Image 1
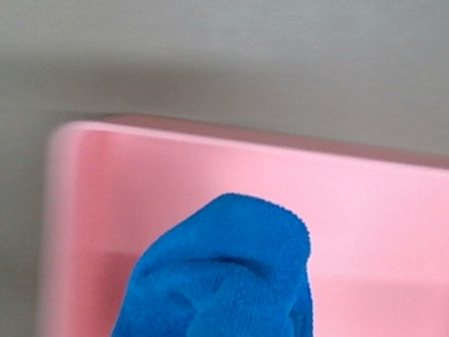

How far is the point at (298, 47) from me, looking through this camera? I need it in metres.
0.347 meters
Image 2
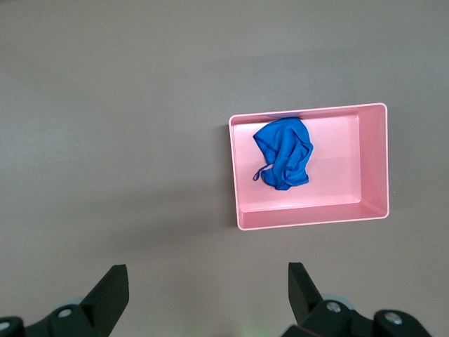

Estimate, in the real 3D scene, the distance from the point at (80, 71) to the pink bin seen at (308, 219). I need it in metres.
0.629 meters
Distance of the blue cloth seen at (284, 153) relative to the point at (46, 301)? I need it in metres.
0.717 meters
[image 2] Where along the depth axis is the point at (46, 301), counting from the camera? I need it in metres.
0.702 meters
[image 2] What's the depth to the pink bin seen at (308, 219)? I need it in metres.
0.603 meters
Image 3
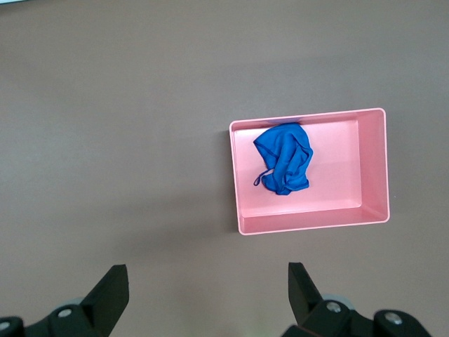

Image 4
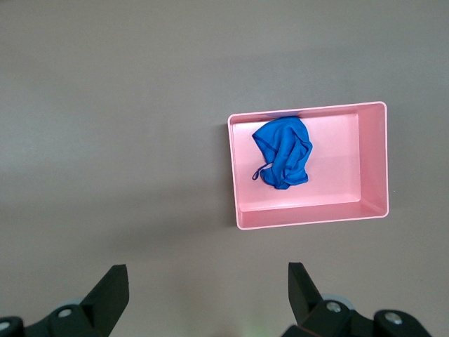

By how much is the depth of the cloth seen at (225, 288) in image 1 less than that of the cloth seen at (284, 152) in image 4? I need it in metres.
0.473 meters
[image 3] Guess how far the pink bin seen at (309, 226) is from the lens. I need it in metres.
0.596 meters
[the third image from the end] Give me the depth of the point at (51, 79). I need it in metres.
0.636 meters
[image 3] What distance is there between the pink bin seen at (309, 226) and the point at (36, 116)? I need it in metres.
0.696 meters
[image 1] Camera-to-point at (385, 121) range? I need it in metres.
0.361 meters
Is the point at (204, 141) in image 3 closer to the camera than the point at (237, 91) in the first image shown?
No
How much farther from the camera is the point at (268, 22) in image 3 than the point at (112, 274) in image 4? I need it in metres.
0.493 meters
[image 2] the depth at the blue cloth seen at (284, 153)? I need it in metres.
0.611 meters
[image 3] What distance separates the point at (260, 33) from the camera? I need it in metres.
0.631 meters
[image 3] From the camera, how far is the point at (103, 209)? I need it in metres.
0.676 meters
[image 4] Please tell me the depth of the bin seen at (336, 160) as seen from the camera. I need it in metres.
0.651 meters
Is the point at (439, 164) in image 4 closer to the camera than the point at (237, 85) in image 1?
No
